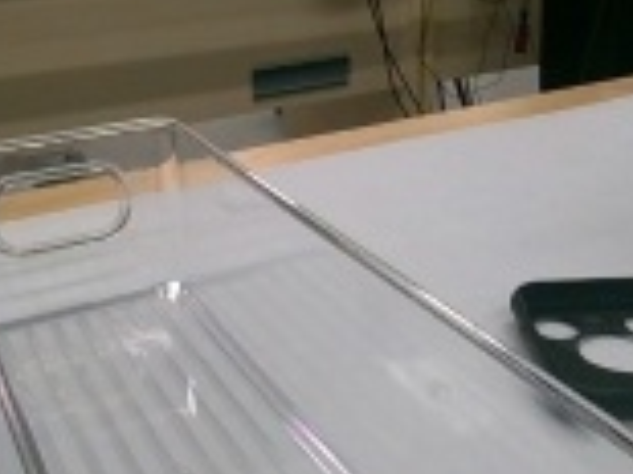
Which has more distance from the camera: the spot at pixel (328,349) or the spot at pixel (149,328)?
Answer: The spot at pixel (149,328)
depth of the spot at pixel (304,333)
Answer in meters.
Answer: 0.274 m
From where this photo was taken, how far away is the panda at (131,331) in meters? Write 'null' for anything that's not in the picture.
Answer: null
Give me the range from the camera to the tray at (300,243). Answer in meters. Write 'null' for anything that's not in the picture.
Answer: 0.263 m
